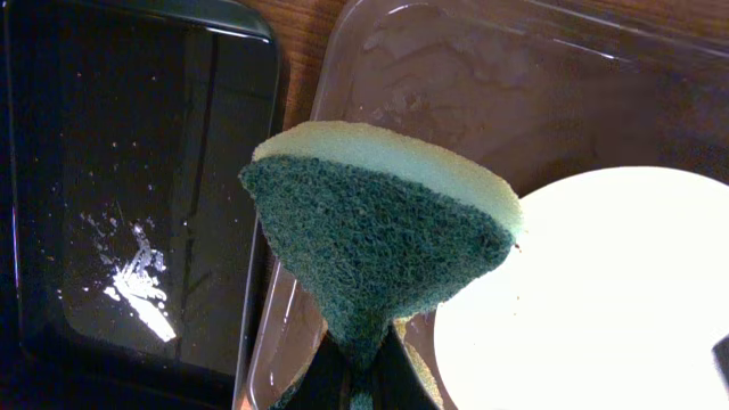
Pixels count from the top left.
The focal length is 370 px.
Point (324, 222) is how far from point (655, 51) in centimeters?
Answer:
20.9
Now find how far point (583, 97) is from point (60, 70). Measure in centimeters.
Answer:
30.1
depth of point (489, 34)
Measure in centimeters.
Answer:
19.2
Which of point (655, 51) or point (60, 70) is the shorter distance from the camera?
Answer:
point (655, 51)
